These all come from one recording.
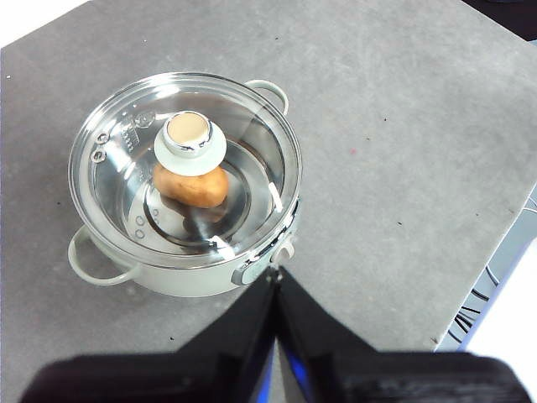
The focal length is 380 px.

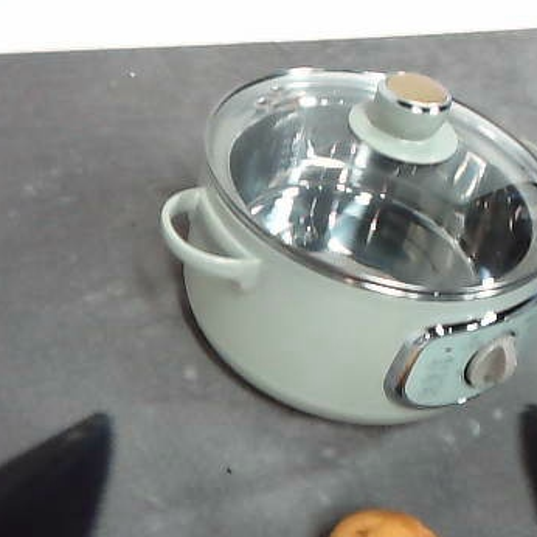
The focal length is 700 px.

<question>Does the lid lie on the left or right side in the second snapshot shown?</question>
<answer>Right.</answer>
